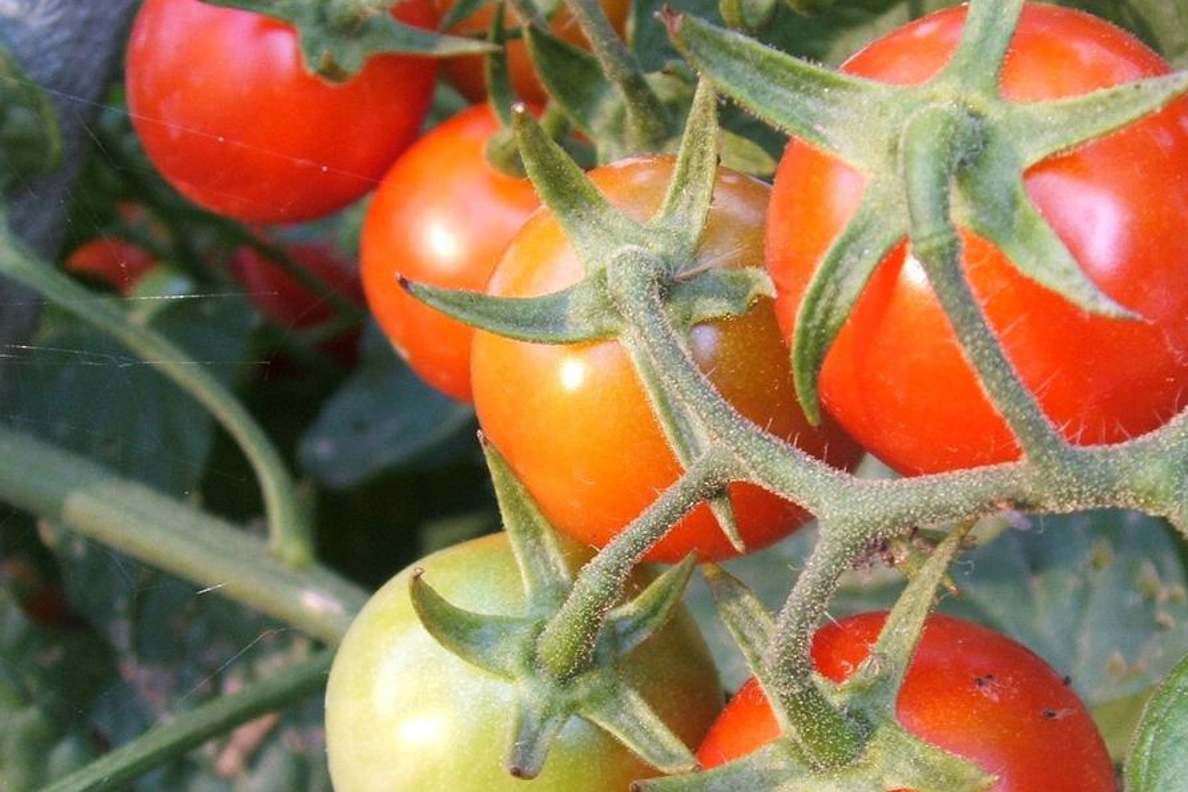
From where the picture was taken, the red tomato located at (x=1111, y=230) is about 15.7 cm away.
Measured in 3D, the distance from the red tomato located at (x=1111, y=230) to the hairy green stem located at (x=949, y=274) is 1.4 cm.
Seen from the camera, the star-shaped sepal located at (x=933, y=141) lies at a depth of 15.3 cm.
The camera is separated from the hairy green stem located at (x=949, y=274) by 14.9 cm.
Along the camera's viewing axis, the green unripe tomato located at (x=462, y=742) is 17.9 cm out.
